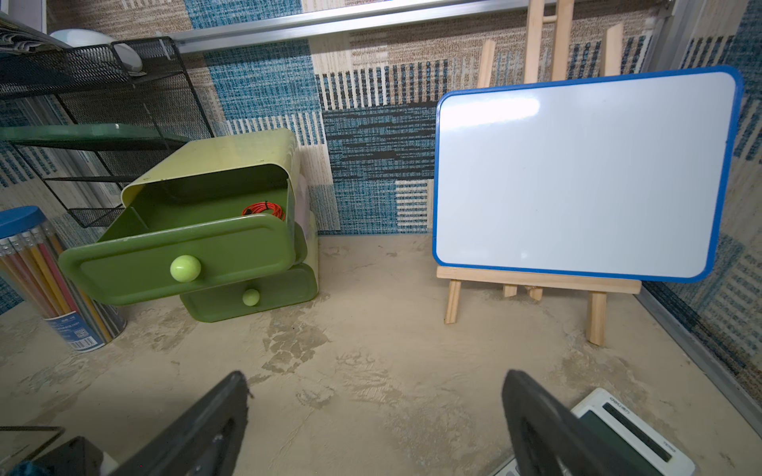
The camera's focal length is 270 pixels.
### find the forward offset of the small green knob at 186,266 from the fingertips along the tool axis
Around 0.152m forward.

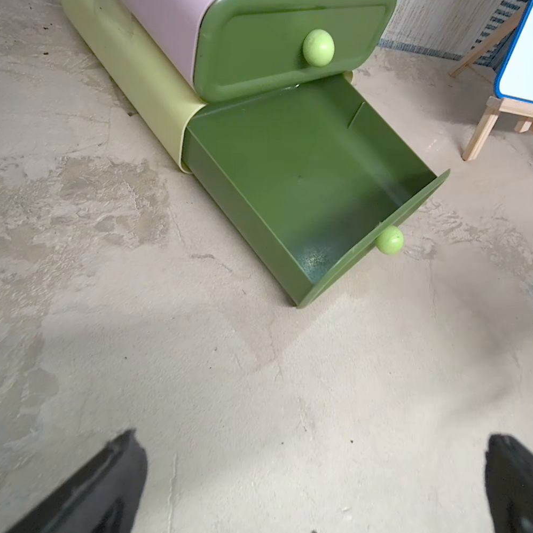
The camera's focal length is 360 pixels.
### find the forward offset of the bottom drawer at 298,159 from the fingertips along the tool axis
Around 0.299m forward.

